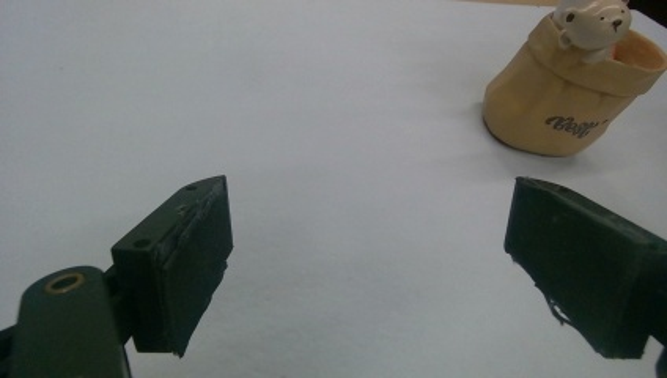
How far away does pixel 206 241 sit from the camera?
0.262 feet

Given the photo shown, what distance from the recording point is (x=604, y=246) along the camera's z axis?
6.8 cm

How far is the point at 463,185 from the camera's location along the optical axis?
222 millimetres

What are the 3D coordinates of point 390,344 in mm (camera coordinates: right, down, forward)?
(26, 69, 152)

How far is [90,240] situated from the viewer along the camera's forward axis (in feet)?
0.52

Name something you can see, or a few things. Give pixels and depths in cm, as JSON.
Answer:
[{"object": "pot", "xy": [568, 123], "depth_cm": 22.4}]

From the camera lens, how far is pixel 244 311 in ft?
0.49

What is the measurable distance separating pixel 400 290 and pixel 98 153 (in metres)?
0.18

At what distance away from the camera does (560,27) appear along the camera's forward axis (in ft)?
0.67

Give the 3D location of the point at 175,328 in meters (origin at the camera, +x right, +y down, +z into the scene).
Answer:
(-0.031, 0.028, 0.068)

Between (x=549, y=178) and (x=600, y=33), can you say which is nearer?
(x=600, y=33)

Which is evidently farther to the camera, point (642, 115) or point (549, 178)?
point (642, 115)

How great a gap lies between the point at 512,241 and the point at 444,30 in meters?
0.33

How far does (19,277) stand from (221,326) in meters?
0.09

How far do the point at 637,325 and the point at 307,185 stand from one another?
0.16m

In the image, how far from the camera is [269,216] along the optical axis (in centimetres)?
18.2

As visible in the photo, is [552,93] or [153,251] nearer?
[153,251]

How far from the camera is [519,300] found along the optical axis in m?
0.18
